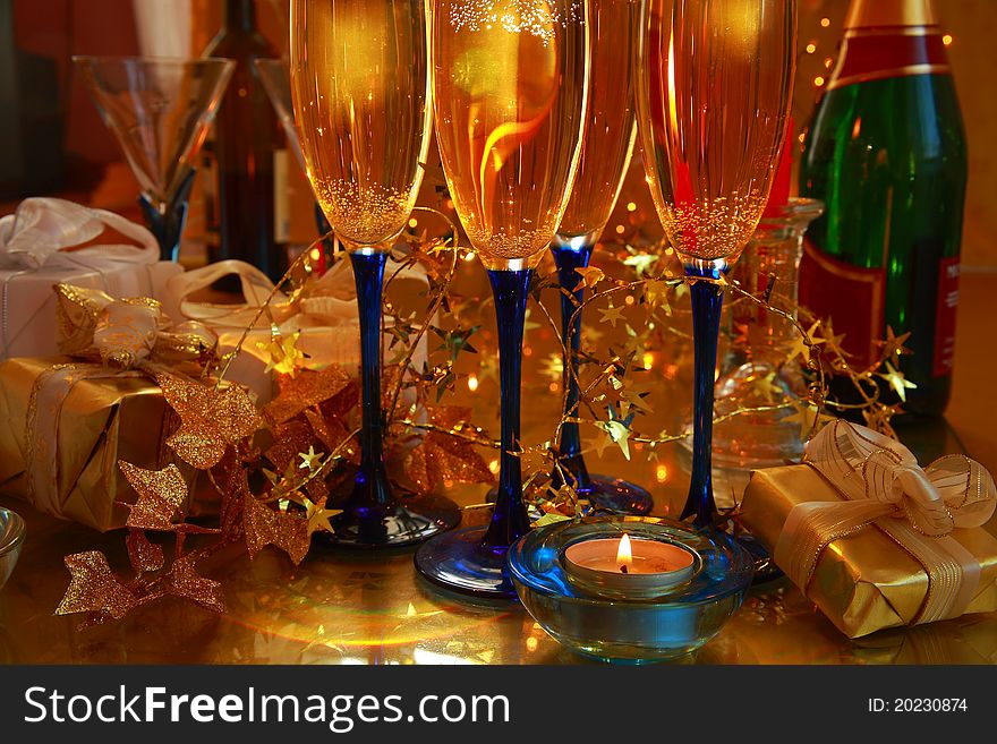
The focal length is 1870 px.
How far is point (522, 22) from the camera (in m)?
0.593
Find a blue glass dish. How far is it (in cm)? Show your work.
Pixel: (635, 616)
Edge pixels: (512, 582), (743, 596)
Apparent size = √((743 - 512)² + (596 - 582)²) = 231 px
Actual size ≈ 7.1 cm
Distance = focal length × actual size / apparent size = 1870 × 7.1 / 231 = 57.5 cm
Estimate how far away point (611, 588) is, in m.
0.573
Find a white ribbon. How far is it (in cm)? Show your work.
Pixel: (257, 290)
Edge pixels: (169, 294), (355, 301)
Apparent size = √((355 - 169)² + (301 - 294)²) = 186 px
Actual size ≈ 7.7 cm
Distance = focal length × actual size / apparent size = 1870 × 7.7 / 186 = 77.4 cm
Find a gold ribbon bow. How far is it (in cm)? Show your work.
Pixel: (125, 330)
Edge pixels: (57, 315), (213, 349)
Apparent size = √((213 - 57)² + (349 - 315)²) = 160 px
Actual size ≈ 6.0 cm
Distance = focal length × actual size / apparent size = 1870 × 6.0 / 160 = 70.1 cm
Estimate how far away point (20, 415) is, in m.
0.687
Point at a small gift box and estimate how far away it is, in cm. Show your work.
Pixel: (280, 322)
Edge pixels: (169, 304), (425, 340)
Apparent size = √((425 - 169)² + (340 - 304)²) = 259 px
Actual size ≈ 10.5 cm
Distance = focal length × actual size / apparent size = 1870 × 10.5 / 259 = 75.8 cm
